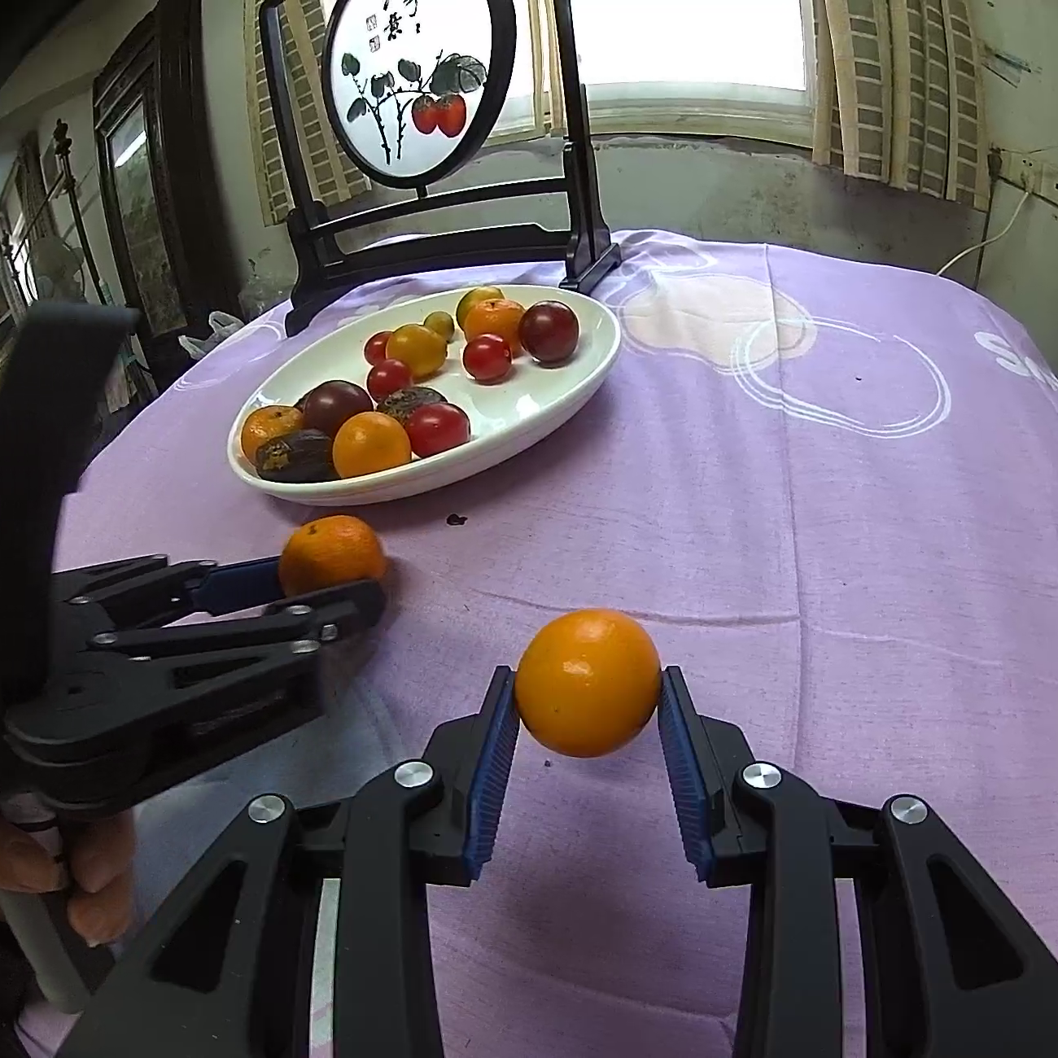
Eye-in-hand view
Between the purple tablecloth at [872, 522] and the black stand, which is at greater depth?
The black stand is the farther one.

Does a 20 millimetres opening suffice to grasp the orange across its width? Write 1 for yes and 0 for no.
0

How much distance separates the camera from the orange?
About 104 millimetres.

